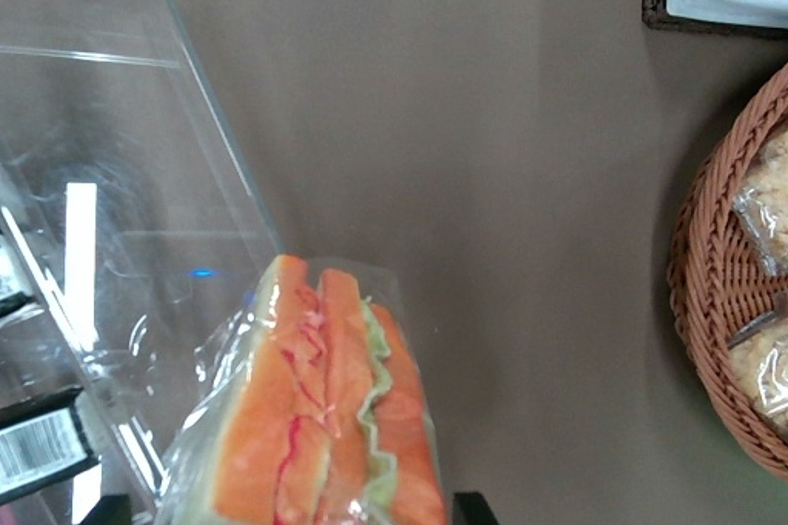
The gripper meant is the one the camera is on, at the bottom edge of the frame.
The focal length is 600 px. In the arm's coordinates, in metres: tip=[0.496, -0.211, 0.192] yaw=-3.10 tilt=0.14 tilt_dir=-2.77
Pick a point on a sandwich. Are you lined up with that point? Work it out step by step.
Sandwich: at (320, 468)
Where the gripper would land: (297, 503)
Gap right in the picture ≈ 0.002 m
Gap up in the picture ≈ 0.025 m
Picture right, in the arm's axes = (cos(yaw), sin(yaw)) = (cos(-3.10), sin(-3.10)) = (-0.999, -0.042)
Picture up, in the arm's axes = (-sin(yaw), cos(yaw)) = (0.042, -0.999)
Move = gap right × picture right + gap up × picture up = 0.002 × (-0.999, -0.042) + 0.025 × (0.042, -0.999) = (-0.001, -0.025) m
Target = tip + move = (0.496, -0.211) + (-0.001, -0.025) = (0.495, -0.236) m
Distance to move = √((-0.001)² + (-0.025)²) = 0.025 m
Lined up (within 0.02 m)? 0.025 ≥ 0.02, so no
